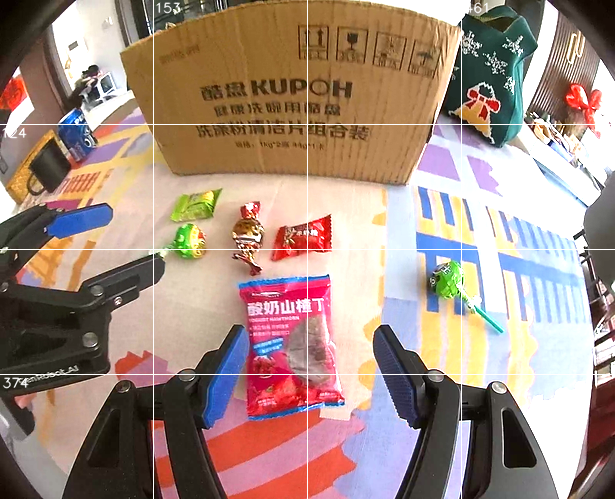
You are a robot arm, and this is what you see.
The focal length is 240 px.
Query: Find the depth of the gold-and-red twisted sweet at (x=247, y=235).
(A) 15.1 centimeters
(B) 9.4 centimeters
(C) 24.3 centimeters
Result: A
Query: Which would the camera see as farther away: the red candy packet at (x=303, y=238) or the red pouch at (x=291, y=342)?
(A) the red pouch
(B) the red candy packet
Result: B
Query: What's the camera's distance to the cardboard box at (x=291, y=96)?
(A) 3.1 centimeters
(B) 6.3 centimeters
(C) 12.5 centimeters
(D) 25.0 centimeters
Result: C
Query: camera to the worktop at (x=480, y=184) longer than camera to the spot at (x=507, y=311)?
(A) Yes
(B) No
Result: A
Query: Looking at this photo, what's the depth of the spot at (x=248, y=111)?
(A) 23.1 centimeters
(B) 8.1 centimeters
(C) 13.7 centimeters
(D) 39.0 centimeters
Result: C
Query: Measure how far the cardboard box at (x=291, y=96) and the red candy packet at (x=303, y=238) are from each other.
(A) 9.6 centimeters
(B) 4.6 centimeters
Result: A
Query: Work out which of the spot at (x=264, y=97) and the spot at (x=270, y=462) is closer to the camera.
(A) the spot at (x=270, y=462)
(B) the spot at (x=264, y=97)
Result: A
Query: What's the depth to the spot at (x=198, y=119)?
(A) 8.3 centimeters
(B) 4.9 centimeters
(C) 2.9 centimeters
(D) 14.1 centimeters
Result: D
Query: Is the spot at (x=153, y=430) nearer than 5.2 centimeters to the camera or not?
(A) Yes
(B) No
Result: B
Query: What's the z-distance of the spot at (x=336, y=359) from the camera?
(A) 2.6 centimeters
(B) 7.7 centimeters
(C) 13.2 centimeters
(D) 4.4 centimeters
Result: C
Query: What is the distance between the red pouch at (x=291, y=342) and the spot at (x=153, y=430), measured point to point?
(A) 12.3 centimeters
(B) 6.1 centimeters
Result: A
